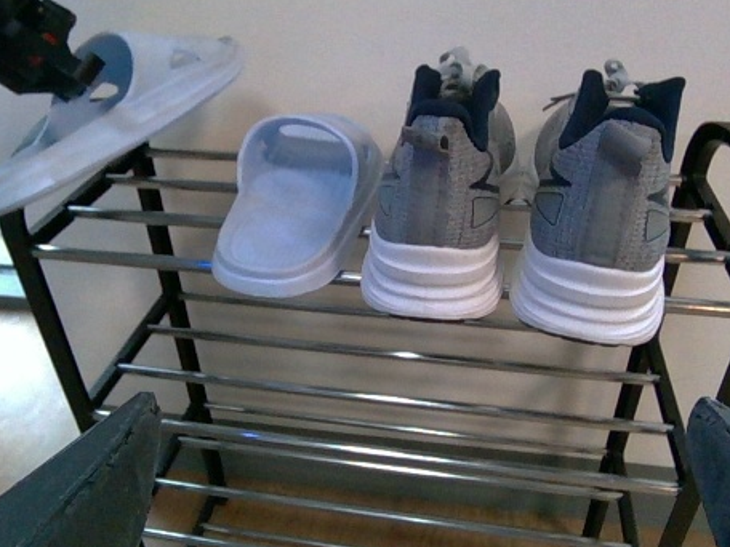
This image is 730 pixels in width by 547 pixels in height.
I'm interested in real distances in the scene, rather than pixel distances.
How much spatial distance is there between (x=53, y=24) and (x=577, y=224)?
306 mm

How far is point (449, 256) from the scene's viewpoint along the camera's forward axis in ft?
1.143

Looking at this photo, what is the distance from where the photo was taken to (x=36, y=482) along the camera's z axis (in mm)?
77

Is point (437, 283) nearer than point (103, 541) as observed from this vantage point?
No

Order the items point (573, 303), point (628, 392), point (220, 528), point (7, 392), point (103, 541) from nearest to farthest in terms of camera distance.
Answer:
point (103, 541)
point (573, 303)
point (628, 392)
point (220, 528)
point (7, 392)

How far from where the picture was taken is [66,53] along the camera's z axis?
1.216 ft

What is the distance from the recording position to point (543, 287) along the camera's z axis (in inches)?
13.00

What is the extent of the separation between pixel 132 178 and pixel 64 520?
0.523 meters

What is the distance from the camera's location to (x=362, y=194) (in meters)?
0.433

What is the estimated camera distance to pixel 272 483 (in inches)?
35.94

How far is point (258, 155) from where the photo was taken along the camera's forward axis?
0.456 metres

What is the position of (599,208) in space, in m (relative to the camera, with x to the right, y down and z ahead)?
(0.113, -0.031, 0.304)

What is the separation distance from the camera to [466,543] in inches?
32.87

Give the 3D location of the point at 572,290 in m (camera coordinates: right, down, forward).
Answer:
(0.103, 0.008, 0.316)

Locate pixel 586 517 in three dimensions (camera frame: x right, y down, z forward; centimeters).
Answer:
(28.8, 31.7, 82.0)

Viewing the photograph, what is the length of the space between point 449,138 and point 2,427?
1039mm

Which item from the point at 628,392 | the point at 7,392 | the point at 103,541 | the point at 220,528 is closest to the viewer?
the point at 103,541

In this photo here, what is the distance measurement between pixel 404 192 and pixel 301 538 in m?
0.632

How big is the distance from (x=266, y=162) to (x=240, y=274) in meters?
0.111

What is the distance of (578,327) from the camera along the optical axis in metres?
0.320

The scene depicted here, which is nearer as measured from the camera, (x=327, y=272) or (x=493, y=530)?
(x=327, y=272)

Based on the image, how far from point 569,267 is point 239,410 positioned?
59.5cm

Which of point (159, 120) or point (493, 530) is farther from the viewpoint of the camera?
point (493, 530)
